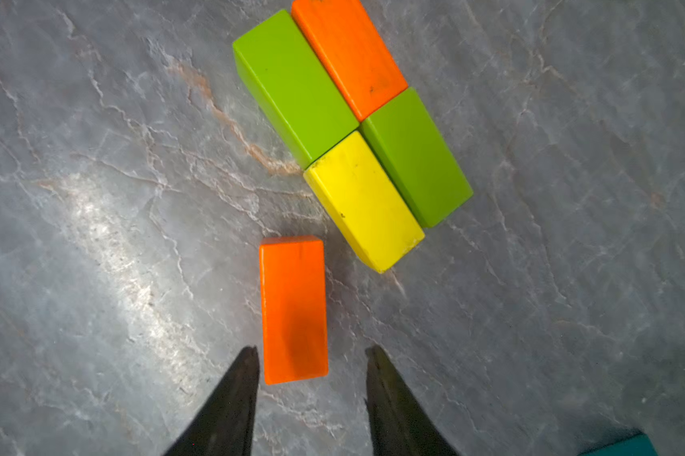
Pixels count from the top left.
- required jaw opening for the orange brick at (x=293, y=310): 3.0 centimetres
